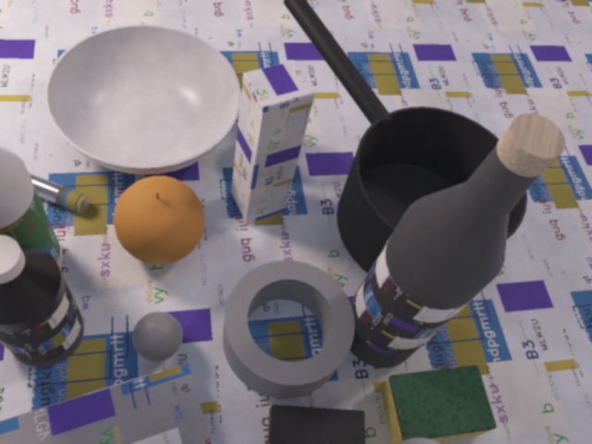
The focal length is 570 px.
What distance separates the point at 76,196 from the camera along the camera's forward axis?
1.826 ft

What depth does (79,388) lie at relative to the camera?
0.485 m

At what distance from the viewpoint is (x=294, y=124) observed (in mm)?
475

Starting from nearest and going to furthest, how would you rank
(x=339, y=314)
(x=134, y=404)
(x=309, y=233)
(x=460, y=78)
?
(x=134, y=404) < (x=339, y=314) < (x=309, y=233) < (x=460, y=78)

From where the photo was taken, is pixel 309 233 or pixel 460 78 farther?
pixel 460 78

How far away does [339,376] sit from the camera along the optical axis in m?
0.525

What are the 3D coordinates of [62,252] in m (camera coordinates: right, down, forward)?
(-0.223, 0.030, 0.541)

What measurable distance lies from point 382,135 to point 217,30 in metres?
0.278

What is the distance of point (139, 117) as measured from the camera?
25.00 inches

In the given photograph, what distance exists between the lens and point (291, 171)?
0.540 meters

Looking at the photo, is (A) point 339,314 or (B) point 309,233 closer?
(A) point 339,314

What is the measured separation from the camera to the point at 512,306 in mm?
591

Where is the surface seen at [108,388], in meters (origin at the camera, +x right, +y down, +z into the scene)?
(-0.154, 0.137, 0.467)

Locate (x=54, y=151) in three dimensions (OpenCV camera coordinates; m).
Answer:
(-0.256, -0.075, 0.600)

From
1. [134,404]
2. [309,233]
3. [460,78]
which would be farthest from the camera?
[460,78]

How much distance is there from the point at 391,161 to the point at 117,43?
13.17 inches

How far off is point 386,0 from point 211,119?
13.80 inches

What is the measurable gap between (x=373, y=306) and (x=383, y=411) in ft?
0.389

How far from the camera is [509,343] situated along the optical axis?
0.569m

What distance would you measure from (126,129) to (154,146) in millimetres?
38

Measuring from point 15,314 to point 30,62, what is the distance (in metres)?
0.375

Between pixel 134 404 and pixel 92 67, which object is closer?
pixel 134 404

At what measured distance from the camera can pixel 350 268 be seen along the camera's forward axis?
58.4 centimetres
